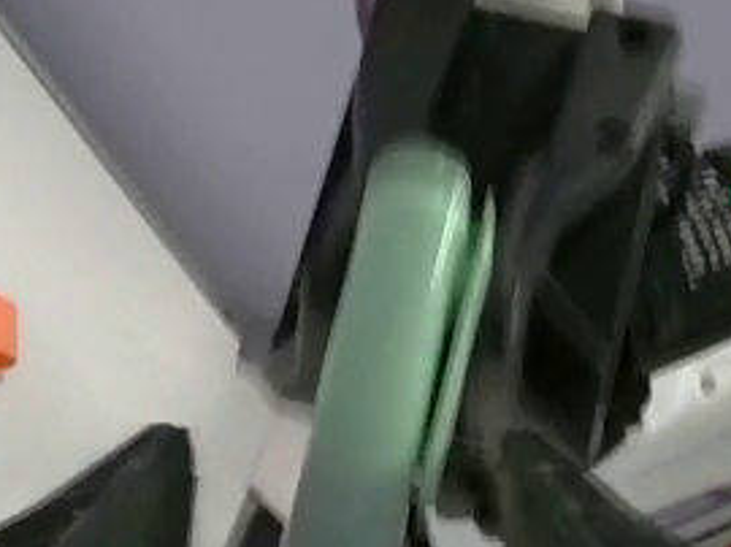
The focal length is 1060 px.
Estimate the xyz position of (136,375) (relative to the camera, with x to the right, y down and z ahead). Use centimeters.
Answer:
(-14.6, 6.6, 67.9)

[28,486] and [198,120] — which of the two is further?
[198,120]

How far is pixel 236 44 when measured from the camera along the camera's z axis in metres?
0.790

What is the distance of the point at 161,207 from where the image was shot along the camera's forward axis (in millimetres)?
849

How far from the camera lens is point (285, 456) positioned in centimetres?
77.9

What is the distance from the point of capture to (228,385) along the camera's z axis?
2.533 feet

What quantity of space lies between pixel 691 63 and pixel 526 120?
56.1 centimetres

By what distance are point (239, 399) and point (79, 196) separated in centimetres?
18.3

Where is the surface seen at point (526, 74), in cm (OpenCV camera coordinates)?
(3.6, -4.5, 24.1)

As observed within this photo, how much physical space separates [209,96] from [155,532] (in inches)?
27.95

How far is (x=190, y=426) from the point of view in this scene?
0.702 metres

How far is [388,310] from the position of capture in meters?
0.142

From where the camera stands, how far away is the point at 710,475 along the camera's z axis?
51.7 cm

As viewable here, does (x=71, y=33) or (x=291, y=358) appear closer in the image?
(x=291, y=358)

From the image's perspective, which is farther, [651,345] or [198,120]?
[198,120]

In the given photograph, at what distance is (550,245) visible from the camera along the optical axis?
190mm

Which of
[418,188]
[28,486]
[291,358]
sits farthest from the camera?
[28,486]

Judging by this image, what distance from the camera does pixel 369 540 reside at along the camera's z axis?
0.140 metres

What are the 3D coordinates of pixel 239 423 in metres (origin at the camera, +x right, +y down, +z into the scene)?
(-0.090, 0.109, 0.759)

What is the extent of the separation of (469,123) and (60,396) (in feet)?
1.401

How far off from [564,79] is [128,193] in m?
0.596

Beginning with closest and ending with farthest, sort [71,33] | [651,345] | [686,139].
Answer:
[686,139] < [651,345] < [71,33]

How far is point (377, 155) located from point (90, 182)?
57.9cm
